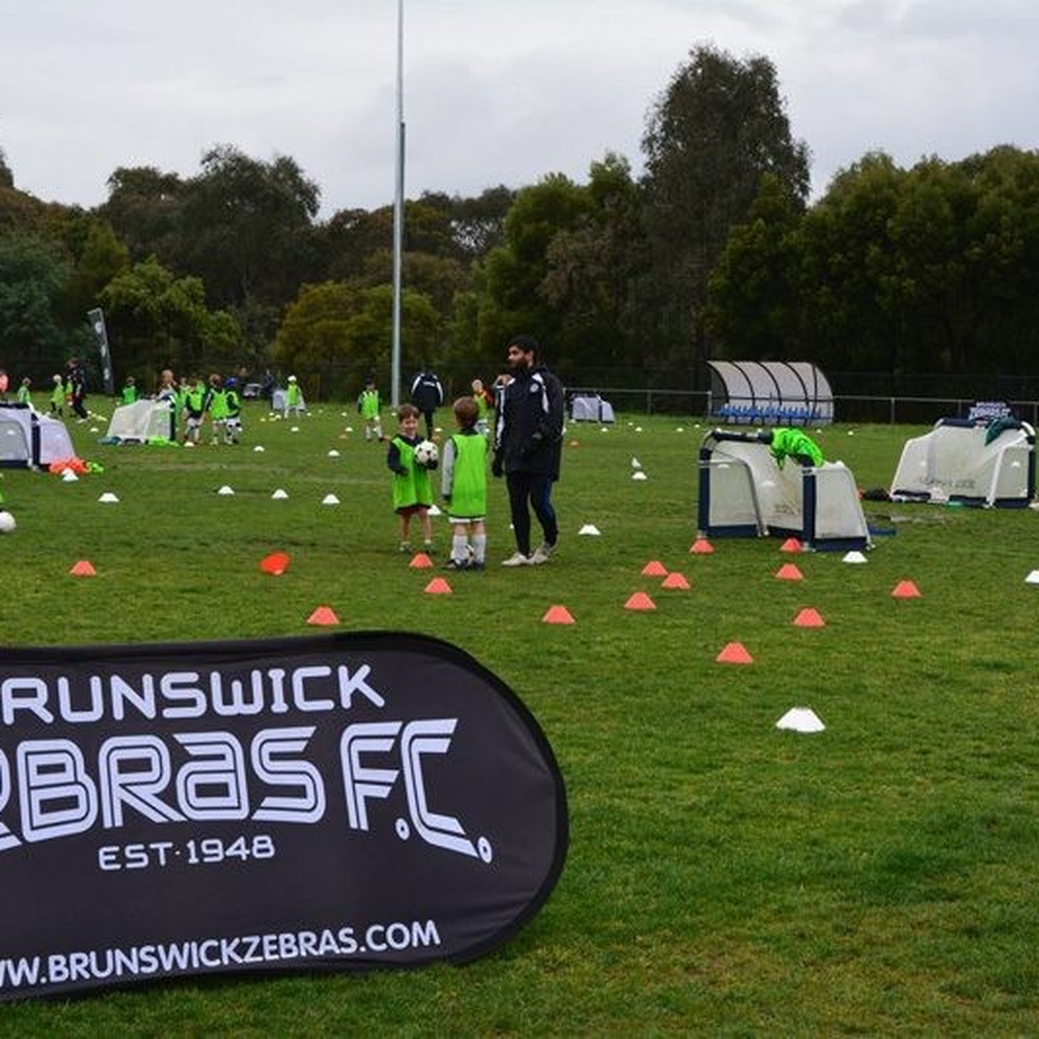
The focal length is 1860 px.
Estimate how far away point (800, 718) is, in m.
9.273
